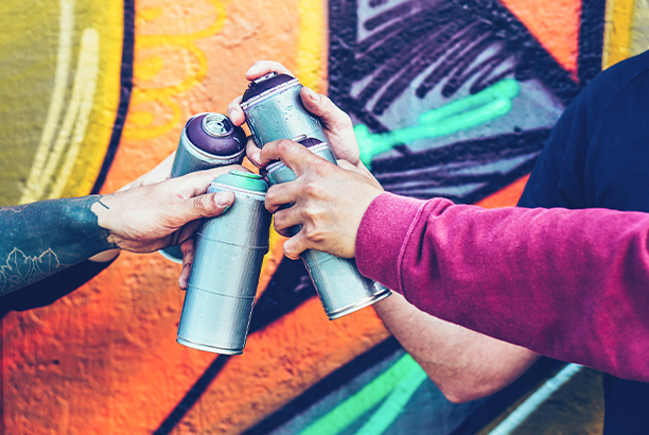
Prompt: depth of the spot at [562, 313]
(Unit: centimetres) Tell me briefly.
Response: Approximately 34.3 cm.

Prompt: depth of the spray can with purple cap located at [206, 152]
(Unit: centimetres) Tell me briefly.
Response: Approximately 48.1 cm.

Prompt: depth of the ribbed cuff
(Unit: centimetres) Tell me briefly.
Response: Approximately 37.9 cm.

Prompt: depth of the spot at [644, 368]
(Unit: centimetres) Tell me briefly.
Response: Approximately 32.7 cm.

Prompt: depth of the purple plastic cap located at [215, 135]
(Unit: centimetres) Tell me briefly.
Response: Approximately 48.4 cm.

